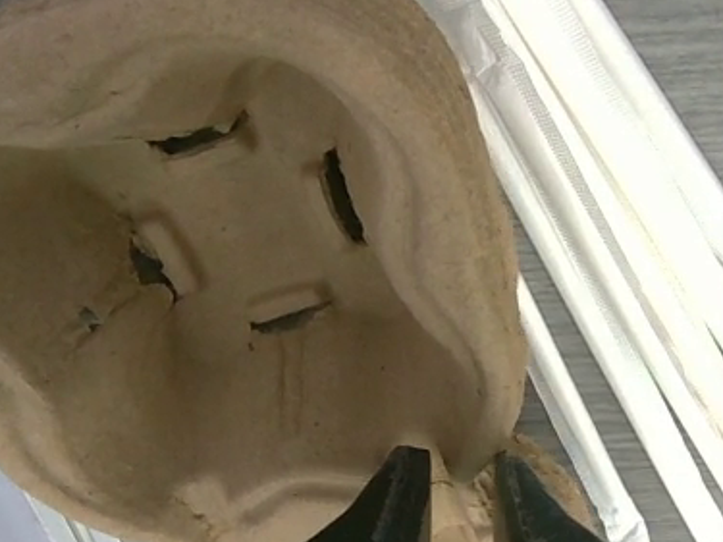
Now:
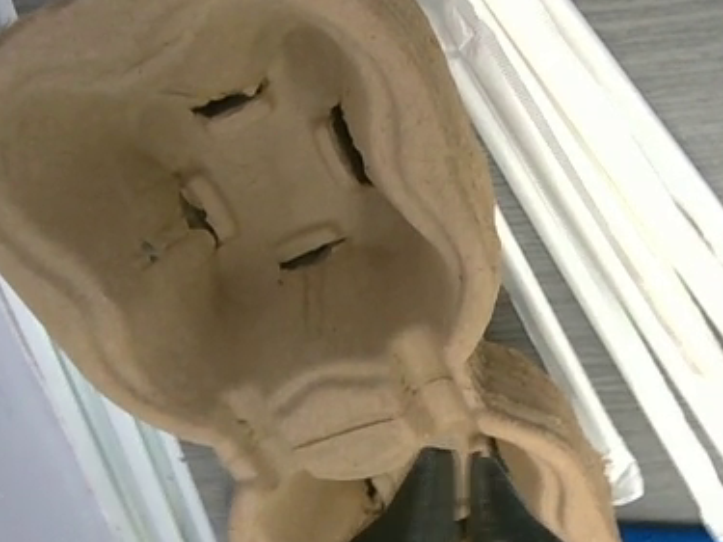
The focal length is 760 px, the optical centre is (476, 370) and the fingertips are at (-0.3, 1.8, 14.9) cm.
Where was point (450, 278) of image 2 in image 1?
[465, 386]
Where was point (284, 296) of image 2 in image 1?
[255, 366]
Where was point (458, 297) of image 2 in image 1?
[475, 413]
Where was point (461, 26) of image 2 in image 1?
[482, 49]
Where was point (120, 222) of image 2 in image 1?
[52, 284]
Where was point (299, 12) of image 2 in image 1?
[297, 65]
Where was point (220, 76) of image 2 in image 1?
[186, 116]
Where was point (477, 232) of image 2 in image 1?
[505, 343]
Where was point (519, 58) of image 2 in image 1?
[551, 94]
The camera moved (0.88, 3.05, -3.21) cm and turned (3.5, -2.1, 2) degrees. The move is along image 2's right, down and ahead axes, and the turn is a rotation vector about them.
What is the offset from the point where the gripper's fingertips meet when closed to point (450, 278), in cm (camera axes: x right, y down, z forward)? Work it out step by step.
Match in image 1: (465, 386)
Lens distortion: small
Without the rotation = (465, 386) rotated by (-3.5, 2.1, -2) degrees = (494, 432)
Disparity in y = 432 − 278 = 154 px
Pixels from centre = 432 − 370 = 62 px
Depth = (focal length × move down − pixels from centre × move ahead) / disparity = (760 × 3.05 − 62 × (-3.21)) / 154 = (2318 − (-199.02)) / 154 = 2517.02 / 154 = 16.3 cm
Right of the camera = (x − centre x) × depth / focal length = (450 − 476) × 16.3 / 760 = -0.6 cm
Down from the camera = (y − centre y) × depth / focal length = (278 − 370) × 16.3 / 760 = -2.0 cm
From the fingertips = (right, down, depth) − fingertips = (-0.6, -2.0, 16.3) − (-0.3, 1.8, 14.9) = (-0.3, -3.8, 1.4) cm
Is that point where the fingertips would close? no
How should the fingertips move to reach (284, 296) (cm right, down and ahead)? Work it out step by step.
Match in image 1: (255, 366)
Lens distortion: small
Without the rotation = (255, 366) rotated by (-3.5, 2.1, -2) degrees = (285, 419)
Disparity in y = 419 − 296 = 123 px
Pixels from centre = 419 − 370 = 49 px
Depth = (focal length × move down − pixels from centre × move ahead) / disparity = (760 × 3.05 − 49 × (-3.21)) / 123 = (2318 − (-157.29)) / 123 = 2475.29 / 123 = 20.1 cm
Right of the camera = (x − centre x) × depth / focal length = (284 − 476) × 20.1 / 760 = -5.1 cm
Down from the camera = (y − centre y) × depth / focal length = (296 − 370) × 20.1 / 760 = -2.0 cm
From the fingertips = (right, down, depth) − fingertips = (-5.1, -2.0, 20.1) − (-0.3, 1.8, 14.9) = (-4.8, -3.8, 5.2) cm
Is that point where the fingertips would close? no
